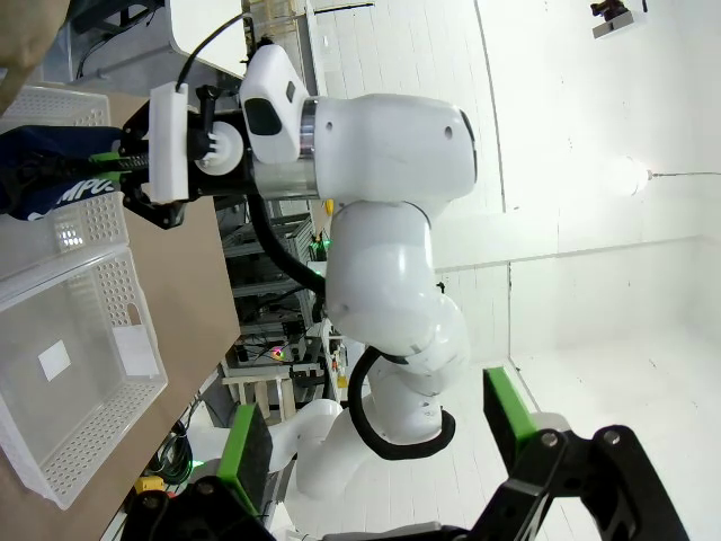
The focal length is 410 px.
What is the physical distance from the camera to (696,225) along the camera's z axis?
152.93 inches

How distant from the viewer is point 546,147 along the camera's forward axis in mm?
3942

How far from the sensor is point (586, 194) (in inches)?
159.15

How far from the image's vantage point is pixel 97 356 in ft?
1.599

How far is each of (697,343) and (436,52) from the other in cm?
462.4

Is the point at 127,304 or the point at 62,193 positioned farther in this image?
the point at 127,304

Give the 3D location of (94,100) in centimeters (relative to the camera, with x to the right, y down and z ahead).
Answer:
(-35.2, -23.2, 42.1)

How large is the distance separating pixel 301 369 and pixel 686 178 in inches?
189.20

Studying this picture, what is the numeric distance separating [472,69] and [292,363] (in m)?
3.361

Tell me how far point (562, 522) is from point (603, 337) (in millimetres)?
3175

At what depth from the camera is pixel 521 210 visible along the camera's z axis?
423.9 cm

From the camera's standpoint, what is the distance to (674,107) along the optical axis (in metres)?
3.470

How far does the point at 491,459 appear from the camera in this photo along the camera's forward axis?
307.1 centimetres

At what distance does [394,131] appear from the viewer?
0.286 m

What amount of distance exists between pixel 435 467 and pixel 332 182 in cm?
334.4

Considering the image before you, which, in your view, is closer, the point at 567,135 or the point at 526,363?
the point at 567,135

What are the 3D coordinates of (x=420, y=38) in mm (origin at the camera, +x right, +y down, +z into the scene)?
(611, -2463, 3717)

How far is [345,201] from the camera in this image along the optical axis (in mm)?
343

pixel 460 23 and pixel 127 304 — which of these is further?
pixel 460 23

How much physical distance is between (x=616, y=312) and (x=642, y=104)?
8.381ft

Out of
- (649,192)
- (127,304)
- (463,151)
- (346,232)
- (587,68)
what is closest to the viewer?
(463,151)

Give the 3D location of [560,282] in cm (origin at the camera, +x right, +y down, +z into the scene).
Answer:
(233.5, 6.4, 442.9)

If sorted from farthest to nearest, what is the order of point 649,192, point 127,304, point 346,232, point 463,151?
point 649,192, point 127,304, point 346,232, point 463,151
